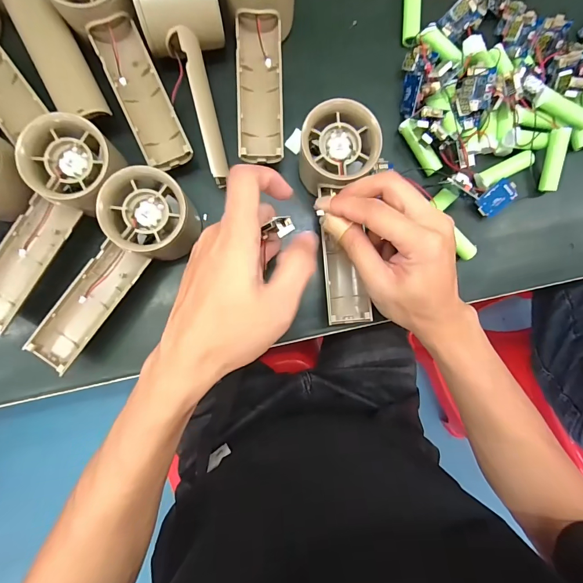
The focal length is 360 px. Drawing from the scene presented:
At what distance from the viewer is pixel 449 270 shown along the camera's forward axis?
237 millimetres

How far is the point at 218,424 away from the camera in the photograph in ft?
1.48

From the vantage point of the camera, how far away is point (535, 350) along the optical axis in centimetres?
58.4

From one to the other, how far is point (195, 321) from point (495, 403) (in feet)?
0.79

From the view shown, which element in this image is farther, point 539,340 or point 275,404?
point 539,340

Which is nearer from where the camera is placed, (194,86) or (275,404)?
(194,86)

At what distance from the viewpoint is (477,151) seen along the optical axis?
0.30 m

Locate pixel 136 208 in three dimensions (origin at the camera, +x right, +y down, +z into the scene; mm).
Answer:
(-107, -57, 257)

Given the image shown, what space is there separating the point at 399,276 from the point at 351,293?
51 mm

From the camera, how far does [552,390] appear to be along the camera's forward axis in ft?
1.82

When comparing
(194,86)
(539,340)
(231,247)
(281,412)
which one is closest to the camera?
(231,247)

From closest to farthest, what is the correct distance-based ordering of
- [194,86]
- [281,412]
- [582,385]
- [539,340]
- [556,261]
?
[194,86], [556,261], [281,412], [582,385], [539,340]

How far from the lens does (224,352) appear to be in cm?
20.2

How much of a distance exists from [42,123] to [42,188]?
41 mm

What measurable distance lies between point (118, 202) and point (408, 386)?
411 mm

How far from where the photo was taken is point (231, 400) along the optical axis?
0.47 m

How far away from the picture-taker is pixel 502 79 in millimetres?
287

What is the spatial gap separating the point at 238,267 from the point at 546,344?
583 mm

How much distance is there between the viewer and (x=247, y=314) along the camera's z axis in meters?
0.20

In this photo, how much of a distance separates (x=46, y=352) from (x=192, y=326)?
140 millimetres

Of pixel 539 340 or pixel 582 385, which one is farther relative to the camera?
pixel 539 340

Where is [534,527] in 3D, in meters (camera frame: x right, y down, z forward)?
(0.220, 0.213, 0.305)

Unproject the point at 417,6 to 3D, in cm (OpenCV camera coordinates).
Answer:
(10.7, -24.0, 30.2)
